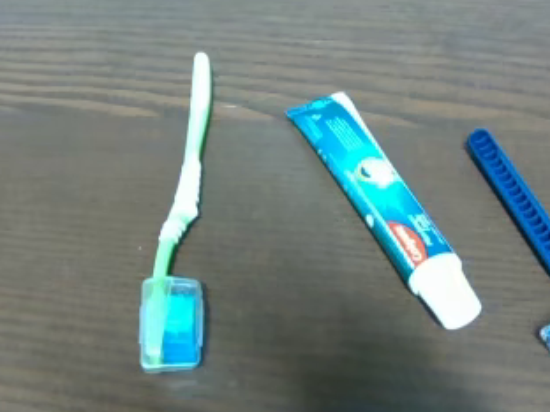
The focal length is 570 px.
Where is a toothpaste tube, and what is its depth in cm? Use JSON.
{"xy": [330, 124], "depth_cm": 26.9}
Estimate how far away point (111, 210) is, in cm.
26.4
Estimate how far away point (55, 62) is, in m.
0.329
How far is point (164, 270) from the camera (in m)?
0.242
